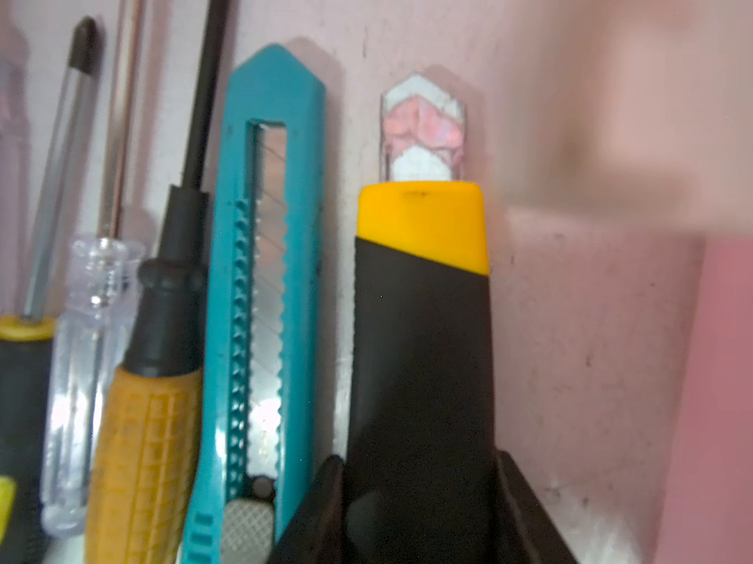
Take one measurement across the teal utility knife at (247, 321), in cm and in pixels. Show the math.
Physical span ≈ 2.6 cm
Opposite edges: (207, 318), (316, 328)
Span in the image = √((316 − 207)² + (328 − 318)²) = 109 px
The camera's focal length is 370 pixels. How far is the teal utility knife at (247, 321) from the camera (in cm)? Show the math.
Distance from the camera = focal length × physical span ÷ span in the image = 370 × 2.6 ÷ 109 = 8.8 cm
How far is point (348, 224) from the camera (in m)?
0.096
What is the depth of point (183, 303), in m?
0.090
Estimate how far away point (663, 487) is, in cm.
9.5
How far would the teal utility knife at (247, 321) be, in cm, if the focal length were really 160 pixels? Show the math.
Distance from the camera = focal length × physical span ÷ span in the image = 160 × 2.6 ÷ 109 = 3.8 cm
